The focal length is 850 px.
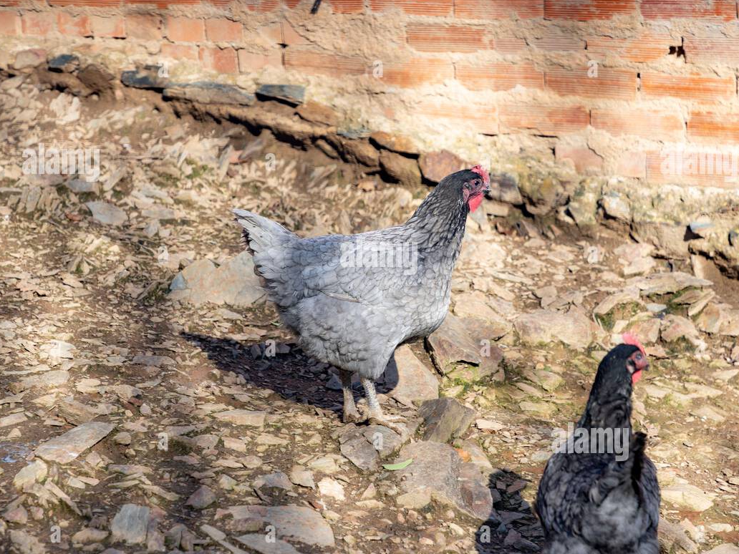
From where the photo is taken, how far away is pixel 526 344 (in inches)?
201

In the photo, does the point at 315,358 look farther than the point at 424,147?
No

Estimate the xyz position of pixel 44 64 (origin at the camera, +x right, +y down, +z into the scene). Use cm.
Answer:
(-257, -169, 679)

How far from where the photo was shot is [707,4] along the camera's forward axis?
17.7ft

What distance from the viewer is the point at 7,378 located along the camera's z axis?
415cm

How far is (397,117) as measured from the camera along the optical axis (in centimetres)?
611

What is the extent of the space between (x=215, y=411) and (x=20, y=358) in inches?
41.3

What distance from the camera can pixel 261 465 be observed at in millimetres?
3832

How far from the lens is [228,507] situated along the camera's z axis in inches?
138

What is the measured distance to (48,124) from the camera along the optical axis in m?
6.59

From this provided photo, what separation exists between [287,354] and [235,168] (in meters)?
1.98

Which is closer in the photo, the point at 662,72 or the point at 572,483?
the point at 572,483

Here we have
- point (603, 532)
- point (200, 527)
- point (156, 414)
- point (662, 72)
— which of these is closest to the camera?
point (603, 532)

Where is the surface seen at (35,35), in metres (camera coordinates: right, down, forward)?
(-2.66, -1.92, 6.83)

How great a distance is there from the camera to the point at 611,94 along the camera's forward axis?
5.69m

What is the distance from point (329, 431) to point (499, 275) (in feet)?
6.25

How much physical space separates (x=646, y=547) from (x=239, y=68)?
4819 millimetres

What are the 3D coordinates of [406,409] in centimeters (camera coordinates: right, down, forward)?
(20, 71, 453)

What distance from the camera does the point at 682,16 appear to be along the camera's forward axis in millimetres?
5452

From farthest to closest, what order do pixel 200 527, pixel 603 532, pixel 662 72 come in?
pixel 662 72, pixel 200 527, pixel 603 532

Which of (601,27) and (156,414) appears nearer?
(156,414)

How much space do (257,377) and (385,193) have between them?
1.98 m

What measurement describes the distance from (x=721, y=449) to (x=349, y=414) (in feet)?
6.39
